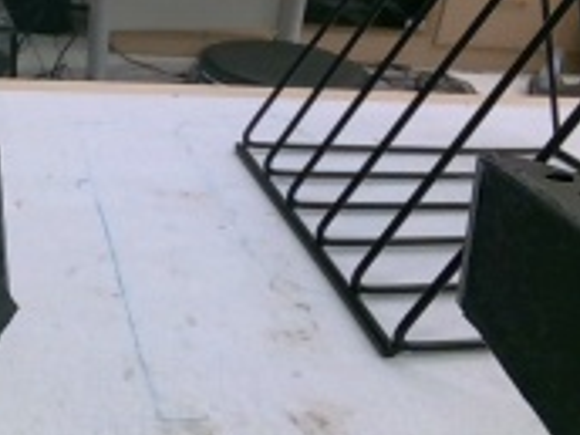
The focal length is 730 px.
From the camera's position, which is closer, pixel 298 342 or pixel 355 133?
pixel 298 342

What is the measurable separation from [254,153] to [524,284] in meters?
0.273

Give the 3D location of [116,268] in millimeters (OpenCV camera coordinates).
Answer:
(-62, 18, 254)

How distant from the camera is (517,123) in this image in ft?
1.569

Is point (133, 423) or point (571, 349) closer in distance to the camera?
point (571, 349)

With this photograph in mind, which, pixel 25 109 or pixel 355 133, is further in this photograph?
pixel 355 133

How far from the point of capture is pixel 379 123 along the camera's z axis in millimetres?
437

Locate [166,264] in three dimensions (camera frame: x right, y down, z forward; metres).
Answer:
(-0.045, 0.017, 0.263)

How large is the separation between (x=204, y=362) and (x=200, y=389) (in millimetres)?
11

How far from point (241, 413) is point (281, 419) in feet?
0.036

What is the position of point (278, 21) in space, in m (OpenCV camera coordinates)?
(-0.038, -0.566, 2.102)

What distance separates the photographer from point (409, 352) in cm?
24.4

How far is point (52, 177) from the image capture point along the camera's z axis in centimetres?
30.5

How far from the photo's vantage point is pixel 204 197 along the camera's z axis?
315 millimetres

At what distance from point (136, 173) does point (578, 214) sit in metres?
0.255

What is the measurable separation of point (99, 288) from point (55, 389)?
0.165 feet

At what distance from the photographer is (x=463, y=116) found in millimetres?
476

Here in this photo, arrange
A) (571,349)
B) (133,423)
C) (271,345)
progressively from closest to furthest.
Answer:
(571,349), (133,423), (271,345)

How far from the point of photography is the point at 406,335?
0.237 meters

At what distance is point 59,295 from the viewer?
0.234 meters

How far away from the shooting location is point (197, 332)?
23.1 centimetres

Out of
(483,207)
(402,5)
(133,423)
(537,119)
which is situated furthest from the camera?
(402,5)

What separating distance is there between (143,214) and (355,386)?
114mm
